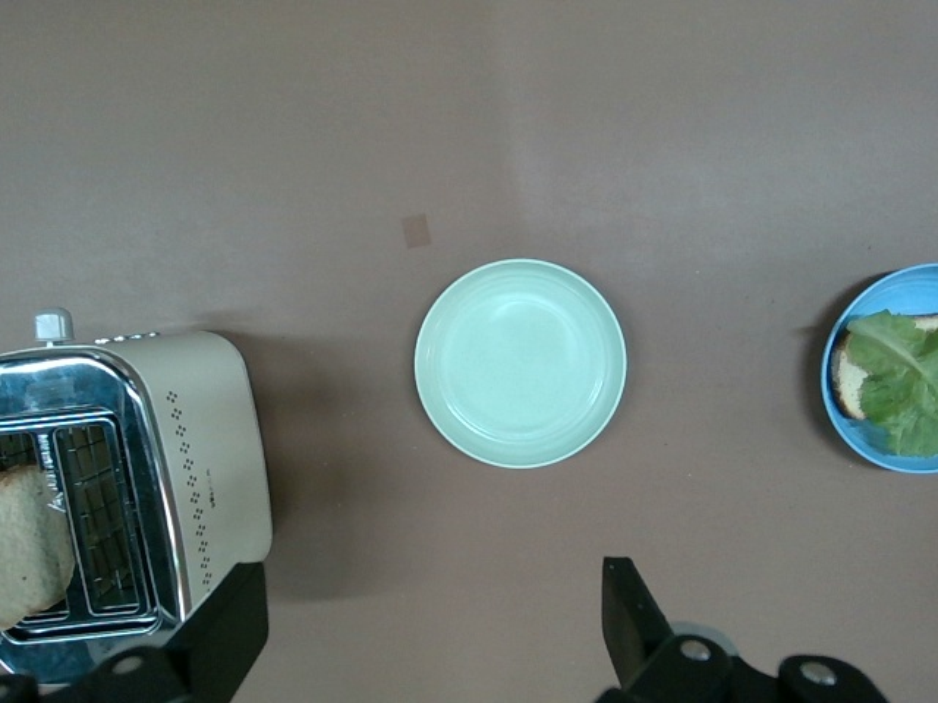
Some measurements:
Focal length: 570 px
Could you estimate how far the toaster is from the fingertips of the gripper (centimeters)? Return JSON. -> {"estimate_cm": 31.5}
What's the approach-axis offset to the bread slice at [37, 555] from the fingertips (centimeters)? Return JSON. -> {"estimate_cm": 22.9}
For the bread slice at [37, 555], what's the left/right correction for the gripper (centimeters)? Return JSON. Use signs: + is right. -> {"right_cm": -30.1}
